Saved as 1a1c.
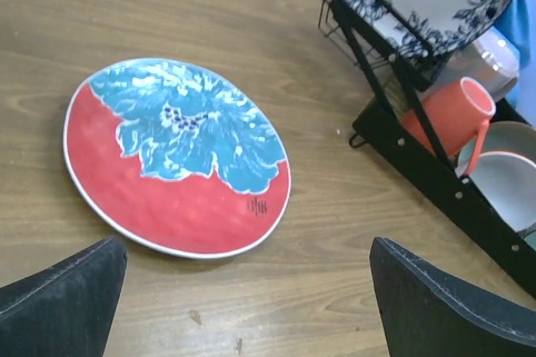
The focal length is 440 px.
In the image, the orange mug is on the right.
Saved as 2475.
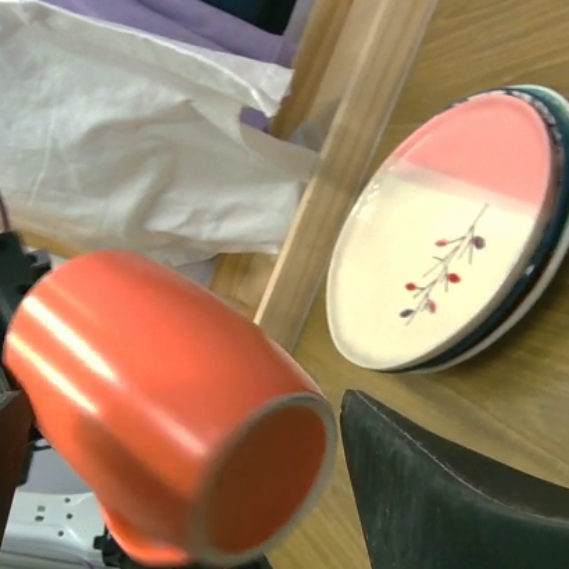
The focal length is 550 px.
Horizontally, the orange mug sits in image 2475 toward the left.
